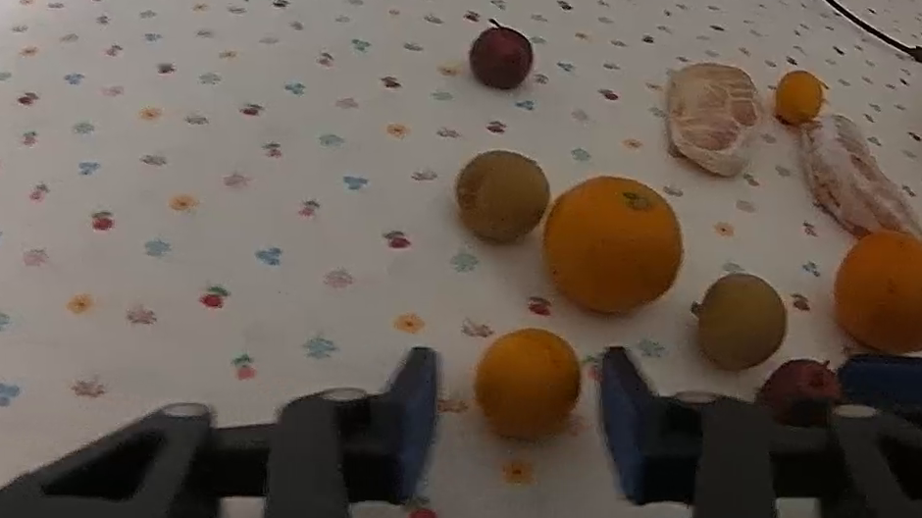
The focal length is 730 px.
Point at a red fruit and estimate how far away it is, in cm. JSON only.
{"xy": [501, 56], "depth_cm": 28.1}
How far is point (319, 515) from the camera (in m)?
0.070
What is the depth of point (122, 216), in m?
0.192
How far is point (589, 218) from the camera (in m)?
0.192
